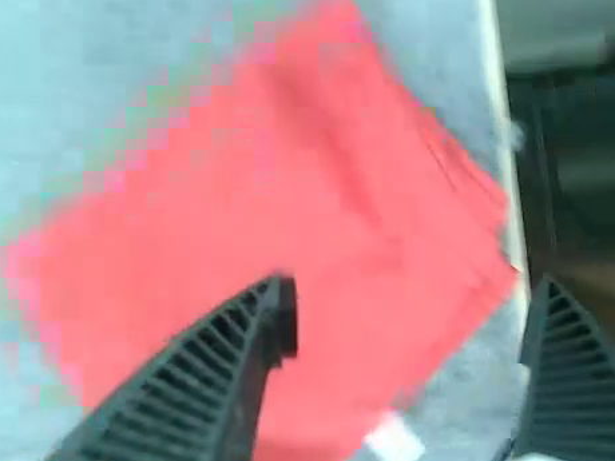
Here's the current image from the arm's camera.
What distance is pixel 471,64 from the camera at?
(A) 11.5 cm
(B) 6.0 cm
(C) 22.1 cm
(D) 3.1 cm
(C) 22.1 cm
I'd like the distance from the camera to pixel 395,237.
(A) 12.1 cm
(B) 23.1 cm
(B) 23.1 cm
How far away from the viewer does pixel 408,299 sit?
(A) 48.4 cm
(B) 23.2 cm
(B) 23.2 cm
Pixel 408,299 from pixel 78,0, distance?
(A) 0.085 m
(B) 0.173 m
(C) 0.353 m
(B) 0.173 m
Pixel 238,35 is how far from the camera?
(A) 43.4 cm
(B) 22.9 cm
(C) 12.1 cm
(B) 22.9 cm
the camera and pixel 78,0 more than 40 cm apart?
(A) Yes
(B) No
(B) No
